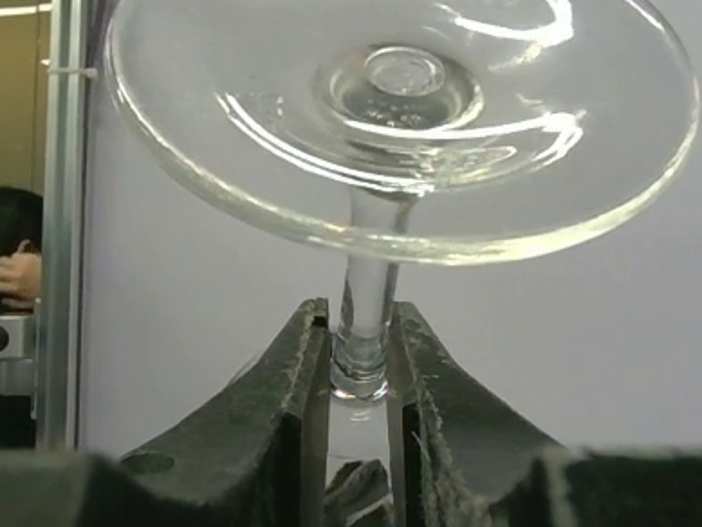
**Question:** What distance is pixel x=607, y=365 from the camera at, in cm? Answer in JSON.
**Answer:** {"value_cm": 59.1}

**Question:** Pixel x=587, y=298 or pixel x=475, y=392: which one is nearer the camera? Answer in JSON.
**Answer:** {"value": "pixel x=475, y=392"}

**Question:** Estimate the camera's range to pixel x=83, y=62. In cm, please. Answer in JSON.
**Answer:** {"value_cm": 66.8}

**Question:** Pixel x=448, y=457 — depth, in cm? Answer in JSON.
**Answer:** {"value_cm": 7.7}

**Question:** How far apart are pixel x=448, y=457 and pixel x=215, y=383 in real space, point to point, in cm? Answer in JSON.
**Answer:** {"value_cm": 59.3}

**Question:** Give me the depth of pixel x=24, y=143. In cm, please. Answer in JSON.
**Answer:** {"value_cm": 232.2}

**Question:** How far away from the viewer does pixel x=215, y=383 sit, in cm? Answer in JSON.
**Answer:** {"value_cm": 65.2}

